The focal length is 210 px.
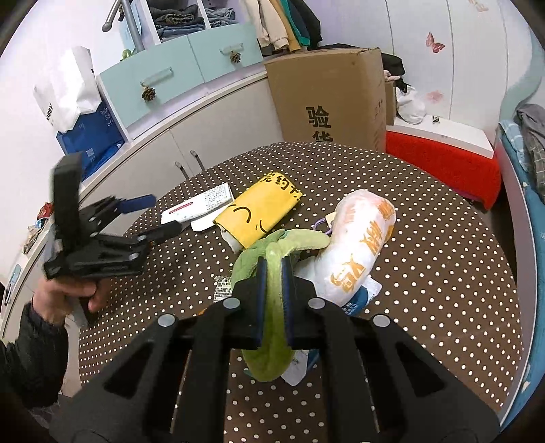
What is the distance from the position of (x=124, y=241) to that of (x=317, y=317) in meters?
0.175

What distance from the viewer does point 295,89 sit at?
0.771 meters

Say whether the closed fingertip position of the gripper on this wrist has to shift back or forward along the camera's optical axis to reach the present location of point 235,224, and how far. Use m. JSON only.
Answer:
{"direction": "forward", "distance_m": 0.064}

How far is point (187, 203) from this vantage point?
0.267 meters

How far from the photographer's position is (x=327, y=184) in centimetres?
26.2

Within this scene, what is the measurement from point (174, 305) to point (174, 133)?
60.0cm

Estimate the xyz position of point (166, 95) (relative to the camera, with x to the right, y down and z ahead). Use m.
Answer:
(-0.395, -0.423, 0.617)

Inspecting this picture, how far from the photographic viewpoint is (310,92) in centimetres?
74.2

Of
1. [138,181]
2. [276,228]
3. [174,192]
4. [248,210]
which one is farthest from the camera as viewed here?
[138,181]

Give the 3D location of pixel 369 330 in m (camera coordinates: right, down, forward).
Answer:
(0.035, 0.044, 0.062)

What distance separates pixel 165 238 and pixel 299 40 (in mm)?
1089

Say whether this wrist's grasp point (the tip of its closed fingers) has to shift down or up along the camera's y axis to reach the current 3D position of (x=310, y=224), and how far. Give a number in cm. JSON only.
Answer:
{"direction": "up", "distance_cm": 2.2}

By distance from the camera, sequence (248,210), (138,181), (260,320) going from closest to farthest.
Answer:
1. (260,320)
2. (248,210)
3. (138,181)

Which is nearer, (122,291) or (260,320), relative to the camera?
(260,320)

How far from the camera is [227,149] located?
0.802 m

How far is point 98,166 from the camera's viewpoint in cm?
52.9

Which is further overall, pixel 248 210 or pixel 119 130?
pixel 119 130

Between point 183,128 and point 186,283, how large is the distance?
0.595 m

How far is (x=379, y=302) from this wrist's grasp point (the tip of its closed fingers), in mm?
95

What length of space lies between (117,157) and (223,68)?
0.570 meters

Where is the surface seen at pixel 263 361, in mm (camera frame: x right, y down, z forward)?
(-5, 74, 83)

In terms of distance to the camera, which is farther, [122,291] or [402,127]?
[402,127]

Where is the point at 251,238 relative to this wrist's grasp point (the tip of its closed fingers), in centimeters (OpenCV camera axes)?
(-2.1, -1.0, 6.4)

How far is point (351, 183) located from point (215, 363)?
0.248 metres

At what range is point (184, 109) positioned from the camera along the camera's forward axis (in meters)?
0.654

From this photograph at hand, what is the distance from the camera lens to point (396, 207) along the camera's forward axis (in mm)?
205

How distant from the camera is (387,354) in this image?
0.151 ft
